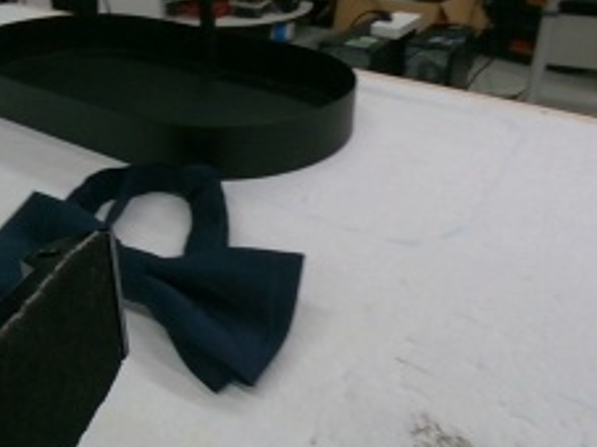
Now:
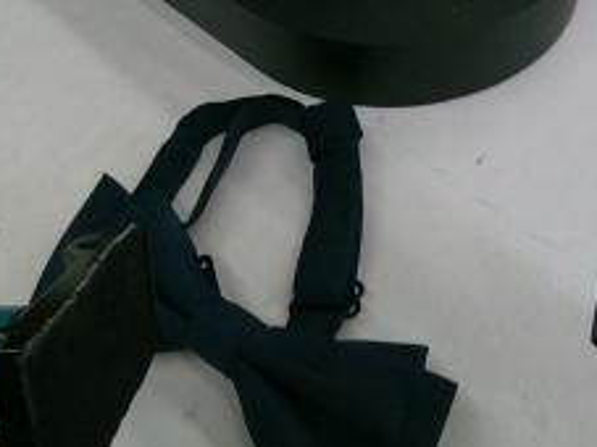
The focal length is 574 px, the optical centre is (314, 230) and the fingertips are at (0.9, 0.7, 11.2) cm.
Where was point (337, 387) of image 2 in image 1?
[225, 272]
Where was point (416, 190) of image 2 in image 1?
[264, 215]
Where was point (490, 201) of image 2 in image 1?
[315, 215]
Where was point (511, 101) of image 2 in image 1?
[321, 173]
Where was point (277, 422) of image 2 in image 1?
[182, 310]
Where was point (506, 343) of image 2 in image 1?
[338, 276]
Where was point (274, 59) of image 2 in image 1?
[152, 151]
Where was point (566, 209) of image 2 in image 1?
[365, 214]
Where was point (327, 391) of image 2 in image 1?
[218, 276]
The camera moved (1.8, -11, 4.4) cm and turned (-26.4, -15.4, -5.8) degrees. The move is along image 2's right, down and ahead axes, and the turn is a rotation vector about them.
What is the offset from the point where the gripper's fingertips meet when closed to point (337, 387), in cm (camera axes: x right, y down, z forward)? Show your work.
Match in image 1: (225, 272)
Lens distortion: small
Corrected for the turn = (225, 272) rotated by (26.4, 15.4, 5.8) degrees = (392, -7)
Shift in y = -7 - 387 = -394 px
Pixels from centre = -7 - 230 = -237 px
Depth = (focal length × move down - pixels from centre × move ahead) / shift = (574 × (-11) - (-237) × 4.4) / (-394) = (-6314 - (-1042.8)) / (-394) = -5271.2 / (-394) = 13.4 cm
Right of the camera = (x - centre x) × depth / focal length = (337 - 314) × 13.4 / 574 = 0.5 cm
Down from the camera = (y - centre y) × depth / focal length = (387 - 230) × 13.4 / 574 = 3.7 cm
From the fingertips = (right, down, depth) - fingertips = (0.5, 3.7, 13.4) - (0.9, 0.7, 11.2) = (-0.4, 3.0, 2.2) cm
Between the fingers? no
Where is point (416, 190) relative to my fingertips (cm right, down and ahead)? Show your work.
Match in image 1: (264, 215)
Lens distortion: small
Corrected for the turn = (264, 215) rotated by (26.4, 15.4, 5.8) degrees = (443, -75)
Shift in y = -75 - 190 = -265 px
Pixels from centre = -75 - 230 = -305 px
Depth = (focal length × move down - pixels from centre × move ahead) / shift = (574 × (-11) - (-305) × 4.4) / (-265) = (-6314 - (-1342)) / (-265) = -4972 / (-265) = 18.8 cm
Right of the camera = (x - centre x) × depth / focal length = (416 - 314) × 18.8 / 574 = 3.3 cm
Down from the camera = (y - centre y) × depth / focal length = (190 - 230) × 18.8 / 574 = -1.3 cm
From the fingertips = (right, down, depth) - fingertips = (3.3, -1.3, 18.8) - (0.9, 0.7, 11.2) = (2.4, -2.0, 7.6) cm
Between the fingers? no
